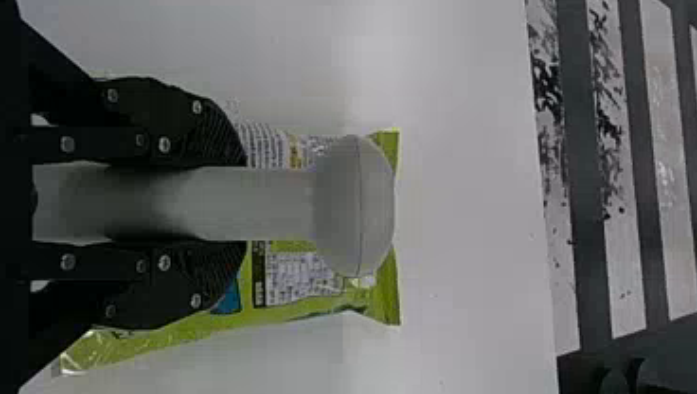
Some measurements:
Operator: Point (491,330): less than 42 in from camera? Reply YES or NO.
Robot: YES.
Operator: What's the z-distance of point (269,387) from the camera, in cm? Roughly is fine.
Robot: I'd say 33 cm.
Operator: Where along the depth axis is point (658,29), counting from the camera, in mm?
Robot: I'd estimate 2779 mm.
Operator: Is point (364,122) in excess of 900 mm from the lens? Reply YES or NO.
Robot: NO.
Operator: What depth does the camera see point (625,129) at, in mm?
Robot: About 2353 mm.
